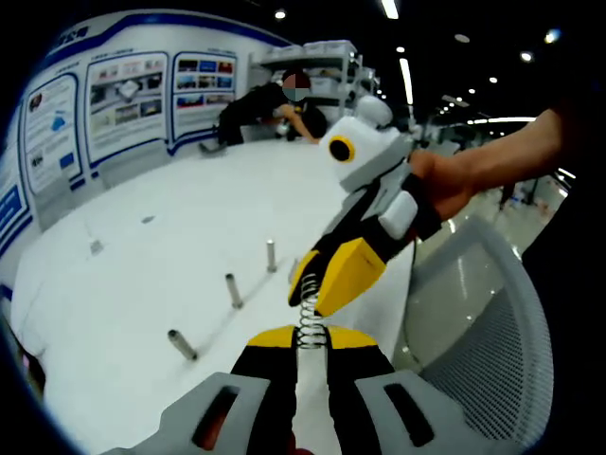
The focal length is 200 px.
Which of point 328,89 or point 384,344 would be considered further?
point 328,89

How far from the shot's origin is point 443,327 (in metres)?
0.220

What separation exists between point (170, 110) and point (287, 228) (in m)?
2.210

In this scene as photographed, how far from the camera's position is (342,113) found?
1.991 m

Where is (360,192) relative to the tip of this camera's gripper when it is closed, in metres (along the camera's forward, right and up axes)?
(0.072, 0.049, 0.096)

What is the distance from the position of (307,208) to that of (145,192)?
1.994 feet

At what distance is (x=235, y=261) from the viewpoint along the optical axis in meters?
0.327

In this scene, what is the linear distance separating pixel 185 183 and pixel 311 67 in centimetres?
270.6

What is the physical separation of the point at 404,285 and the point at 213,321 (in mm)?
298

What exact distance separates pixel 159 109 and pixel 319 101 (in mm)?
1973

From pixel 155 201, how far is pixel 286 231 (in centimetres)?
45.4

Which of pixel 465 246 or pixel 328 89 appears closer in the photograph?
pixel 465 246

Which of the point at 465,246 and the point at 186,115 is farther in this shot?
the point at 186,115

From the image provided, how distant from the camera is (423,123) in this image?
4393 mm

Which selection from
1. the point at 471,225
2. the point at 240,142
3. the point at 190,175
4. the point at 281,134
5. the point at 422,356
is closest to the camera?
the point at 422,356

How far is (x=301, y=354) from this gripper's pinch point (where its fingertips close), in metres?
0.120

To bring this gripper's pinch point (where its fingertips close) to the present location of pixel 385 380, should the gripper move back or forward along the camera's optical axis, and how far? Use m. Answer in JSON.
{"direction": "back", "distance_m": 0.065}

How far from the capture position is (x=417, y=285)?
311 mm

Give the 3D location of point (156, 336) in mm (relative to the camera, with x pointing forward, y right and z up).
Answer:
(185, -199, -138)

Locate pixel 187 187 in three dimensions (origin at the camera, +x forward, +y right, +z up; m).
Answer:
(0.600, -0.410, 0.156)

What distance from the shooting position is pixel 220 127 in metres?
1.308

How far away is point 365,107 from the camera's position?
15.5 centimetres

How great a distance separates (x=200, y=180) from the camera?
0.652 metres

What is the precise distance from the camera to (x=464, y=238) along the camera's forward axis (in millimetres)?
246

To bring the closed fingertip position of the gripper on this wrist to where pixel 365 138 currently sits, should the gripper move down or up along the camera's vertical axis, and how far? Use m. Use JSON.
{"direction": "up", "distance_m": 0.138}

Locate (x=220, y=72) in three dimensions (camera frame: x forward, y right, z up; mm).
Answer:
(1747, -1073, 1991)

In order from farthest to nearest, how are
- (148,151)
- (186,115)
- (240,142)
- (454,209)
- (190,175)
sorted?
(186,115) → (240,142) → (148,151) → (190,175) → (454,209)
